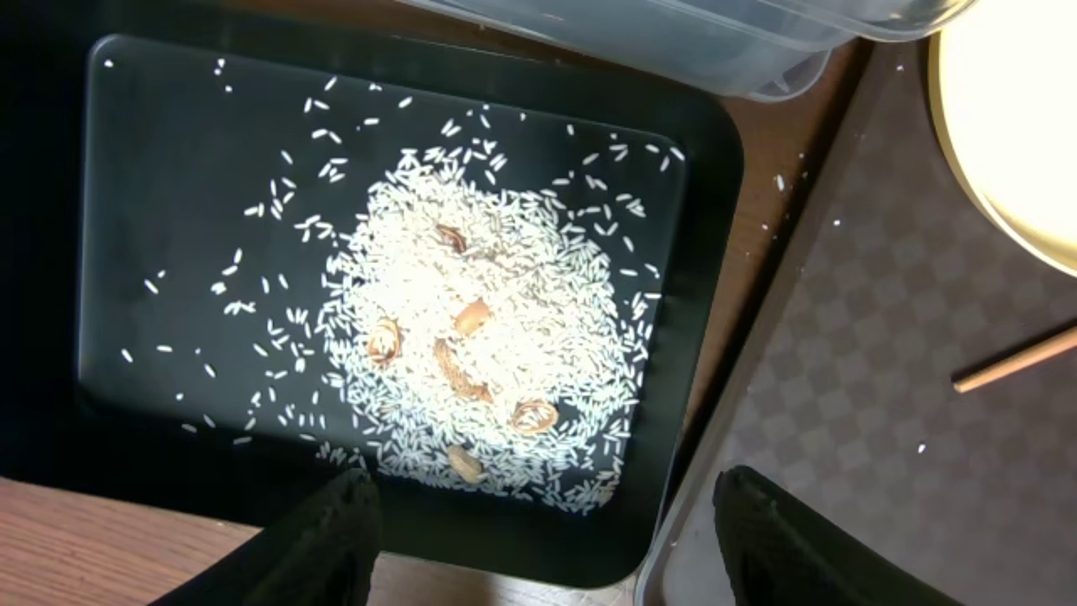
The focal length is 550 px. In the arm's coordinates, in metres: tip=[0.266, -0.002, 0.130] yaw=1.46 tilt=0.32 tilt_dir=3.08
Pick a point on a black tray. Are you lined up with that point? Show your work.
Black tray: pixel (73, 448)
Spot straight below the gripper: (545, 339)
Offset right in the picture ~ -0.206 m
Offset up in the picture ~ -0.051 m
Picture right, in the arm's axes = (cos(yaw), sin(yaw)) = (cos(1.46), sin(1.46)) = (0.111, 0.994)
Picture up, in the arm's axes = (-sin(yaw), cos(yaw)) = (-0.994, 0.111)
Move = offset right * picture right + offset up * picture up = -0.206 * (0.111, 0.994) + (-0.051) * (-0.994, 0.111) = (0.028, -0.210) m
Goal = tip + move = (0.266, -0.002) + (0.028, -0.210) = (0.294, -0.212) m
Length of the move = sqrt(0.028**2 + (-0.210)**2) = 0.212 m
Lined up (within 0.02 m)? 0.212 >= 0.02, so no
